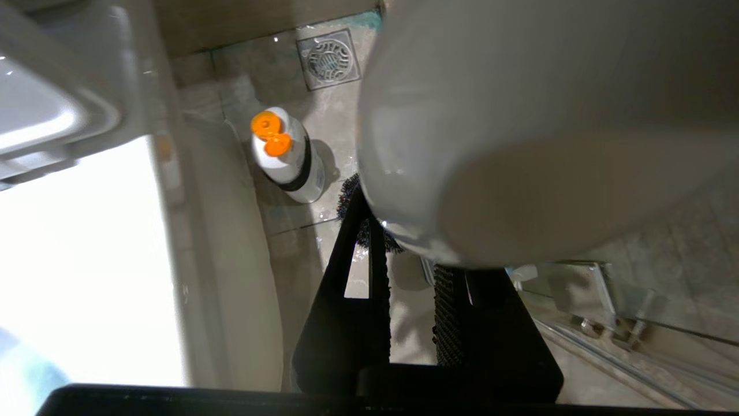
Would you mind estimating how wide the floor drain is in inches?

about 3.8 inches

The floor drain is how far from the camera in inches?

about 26.4 inches

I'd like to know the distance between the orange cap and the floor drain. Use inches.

about 14.3 inches

